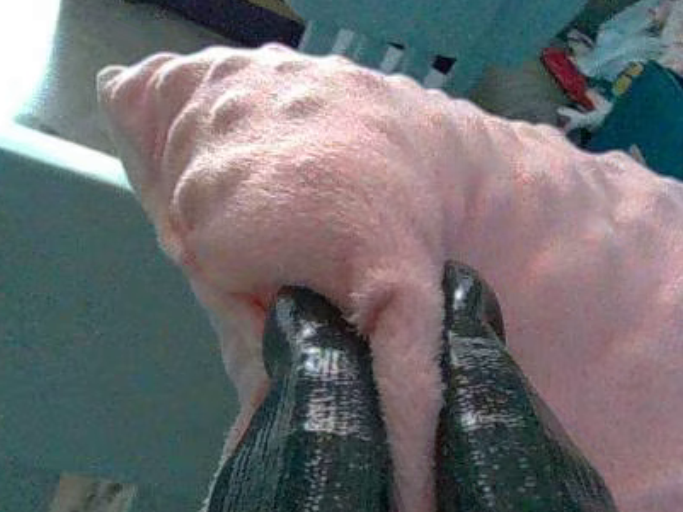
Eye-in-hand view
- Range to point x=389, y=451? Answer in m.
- 0.066 m.
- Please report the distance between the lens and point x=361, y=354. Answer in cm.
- 7.4 cm.
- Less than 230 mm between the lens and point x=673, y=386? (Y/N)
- Y.
